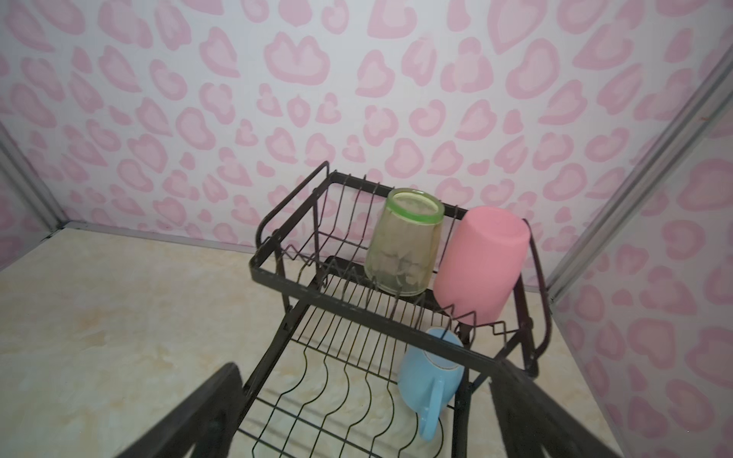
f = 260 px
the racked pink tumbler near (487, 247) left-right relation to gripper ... right
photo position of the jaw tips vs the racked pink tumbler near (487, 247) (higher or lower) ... lower
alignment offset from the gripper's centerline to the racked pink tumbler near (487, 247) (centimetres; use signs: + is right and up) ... [11.1, -2.9]
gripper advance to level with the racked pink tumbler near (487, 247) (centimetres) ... 14.1
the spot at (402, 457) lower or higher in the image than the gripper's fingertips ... lower
